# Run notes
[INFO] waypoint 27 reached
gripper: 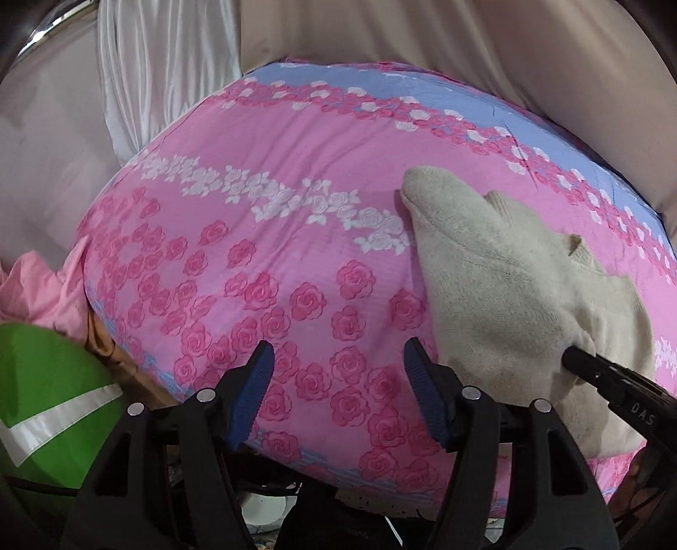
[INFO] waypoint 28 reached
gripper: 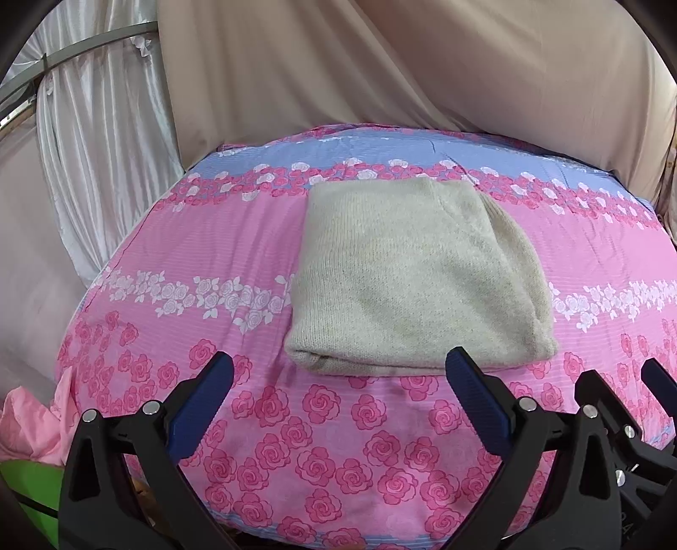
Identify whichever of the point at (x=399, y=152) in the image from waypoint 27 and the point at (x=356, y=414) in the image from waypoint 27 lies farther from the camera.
The point at (x=399, y=152) in the image from waypoint 27 lies farther out.
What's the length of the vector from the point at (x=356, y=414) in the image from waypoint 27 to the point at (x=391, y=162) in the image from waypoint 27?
Estimated: 29.4 centimetres.
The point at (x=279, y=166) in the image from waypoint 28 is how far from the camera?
Maybe 49.3 centimetres.
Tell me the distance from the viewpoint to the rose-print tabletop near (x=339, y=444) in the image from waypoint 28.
Roughly 18.4 centimetres from the viewpoint.
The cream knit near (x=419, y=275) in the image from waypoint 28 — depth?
Roughly 20.8 centimetres.
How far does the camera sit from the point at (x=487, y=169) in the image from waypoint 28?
About 43.7 centimetres from the camera.
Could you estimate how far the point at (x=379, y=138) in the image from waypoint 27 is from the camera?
Roughly 34.0 centimetres from the viewpoint.
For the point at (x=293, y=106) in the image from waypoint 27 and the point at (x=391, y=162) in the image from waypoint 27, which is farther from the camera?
Probably the point at (x=293, y=106) in the image from waypoint 27.
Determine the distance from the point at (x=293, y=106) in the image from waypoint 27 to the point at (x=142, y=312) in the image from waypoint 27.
Close to 40.3 centimetres.
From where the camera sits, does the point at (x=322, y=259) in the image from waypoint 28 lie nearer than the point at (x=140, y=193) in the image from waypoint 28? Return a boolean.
True
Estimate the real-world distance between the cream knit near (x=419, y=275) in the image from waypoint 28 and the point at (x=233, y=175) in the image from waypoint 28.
Looks like 46.3 centimetres.
